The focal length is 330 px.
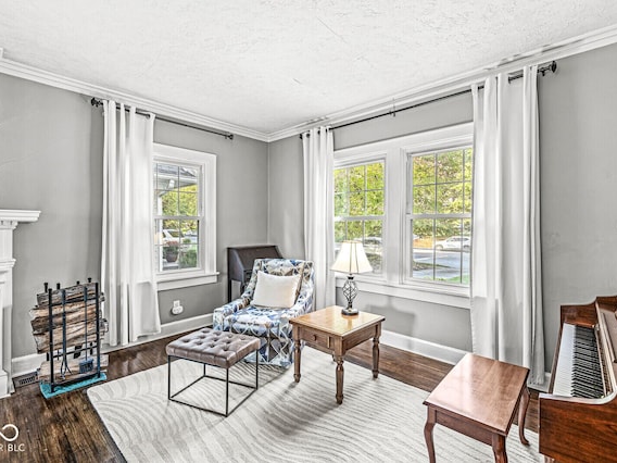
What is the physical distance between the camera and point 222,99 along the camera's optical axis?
3.49 metres

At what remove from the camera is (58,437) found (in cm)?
201

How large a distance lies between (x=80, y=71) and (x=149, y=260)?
5.96 feet

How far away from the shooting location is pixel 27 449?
6.25 ft

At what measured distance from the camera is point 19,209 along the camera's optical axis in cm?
281

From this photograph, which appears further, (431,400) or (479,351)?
(479,351)

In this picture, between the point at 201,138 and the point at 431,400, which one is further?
the point at 201,138

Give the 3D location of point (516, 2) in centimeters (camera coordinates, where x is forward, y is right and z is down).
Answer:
(199, 124, -137)

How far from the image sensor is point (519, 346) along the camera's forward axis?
2.65 metres

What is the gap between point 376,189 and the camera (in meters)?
3.74

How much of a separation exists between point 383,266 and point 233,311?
1.65 meters

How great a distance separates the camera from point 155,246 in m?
3.80

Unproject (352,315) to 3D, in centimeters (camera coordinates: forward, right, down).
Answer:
(283, 37, 72)

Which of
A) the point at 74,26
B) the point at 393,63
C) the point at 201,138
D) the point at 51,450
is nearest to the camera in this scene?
the point at 51,450

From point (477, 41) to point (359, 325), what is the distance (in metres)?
2.27

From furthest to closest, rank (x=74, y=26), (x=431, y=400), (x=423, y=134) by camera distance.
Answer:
(x=423, y=134) > (x=74, y=26) > (x=431, y=400)

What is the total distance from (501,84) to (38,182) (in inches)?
157

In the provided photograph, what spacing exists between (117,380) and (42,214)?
5.22ft

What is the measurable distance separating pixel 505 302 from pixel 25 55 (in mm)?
4293

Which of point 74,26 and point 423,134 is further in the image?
point 423,134

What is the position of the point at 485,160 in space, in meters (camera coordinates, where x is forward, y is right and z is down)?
(2.79, 1.47, -0.59)

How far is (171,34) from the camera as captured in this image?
2.33 meters

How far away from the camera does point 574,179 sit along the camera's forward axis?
8.08 ft
